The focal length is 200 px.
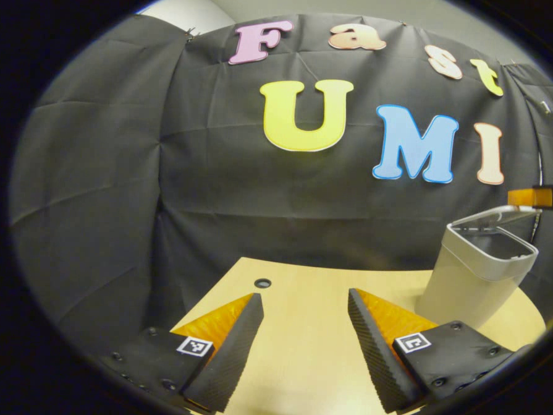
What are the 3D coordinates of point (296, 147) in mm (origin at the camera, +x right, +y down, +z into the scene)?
(61, -222, 615)

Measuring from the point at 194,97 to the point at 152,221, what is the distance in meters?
0.63

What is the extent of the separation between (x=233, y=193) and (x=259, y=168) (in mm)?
144

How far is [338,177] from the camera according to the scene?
610 mm

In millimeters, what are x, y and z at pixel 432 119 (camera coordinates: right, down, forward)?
(529, -350, 458)

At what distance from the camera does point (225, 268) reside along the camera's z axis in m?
0.81

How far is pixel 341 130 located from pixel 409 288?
616mm

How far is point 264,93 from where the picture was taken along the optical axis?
590mm

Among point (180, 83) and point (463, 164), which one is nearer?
point (463, 164)

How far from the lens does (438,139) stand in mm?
468

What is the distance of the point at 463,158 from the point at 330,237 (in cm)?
61.9

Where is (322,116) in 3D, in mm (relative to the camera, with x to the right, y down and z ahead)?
(143, -340, 575)

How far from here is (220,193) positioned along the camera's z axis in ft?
2.37

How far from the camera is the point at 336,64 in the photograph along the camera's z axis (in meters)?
0.50

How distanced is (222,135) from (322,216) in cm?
49.0

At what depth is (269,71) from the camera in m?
0.57

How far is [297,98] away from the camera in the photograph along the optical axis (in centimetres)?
57.5

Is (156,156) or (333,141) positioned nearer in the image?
(333,141)

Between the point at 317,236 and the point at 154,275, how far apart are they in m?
0.79

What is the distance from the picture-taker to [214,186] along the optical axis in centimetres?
72.1
